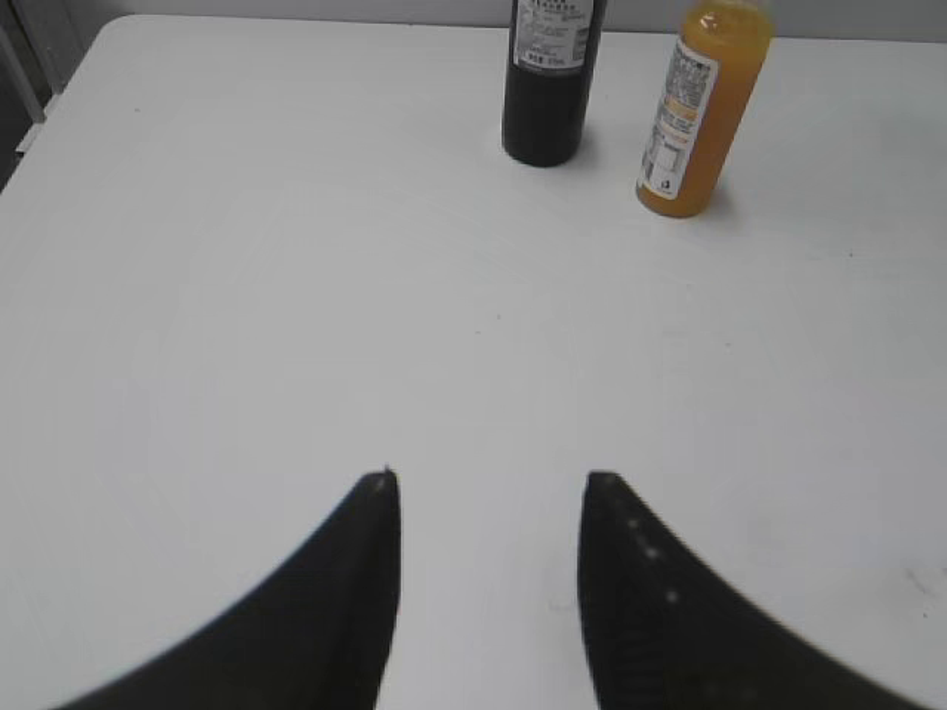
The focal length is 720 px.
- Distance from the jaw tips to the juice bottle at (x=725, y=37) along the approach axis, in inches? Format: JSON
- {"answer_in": 13.8}
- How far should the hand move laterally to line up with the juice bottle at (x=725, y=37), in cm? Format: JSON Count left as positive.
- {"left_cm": -13.7}
